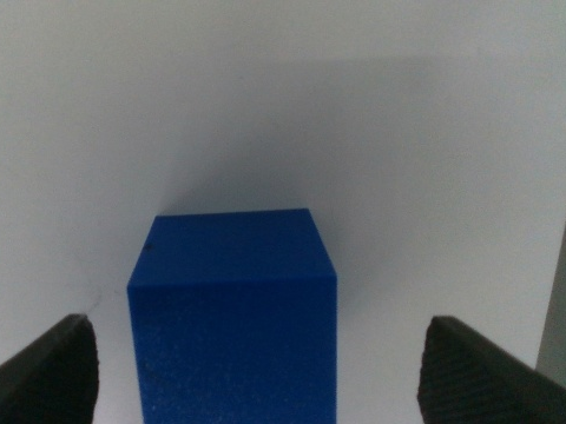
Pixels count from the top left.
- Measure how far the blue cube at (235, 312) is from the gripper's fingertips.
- approx. 0.020 m
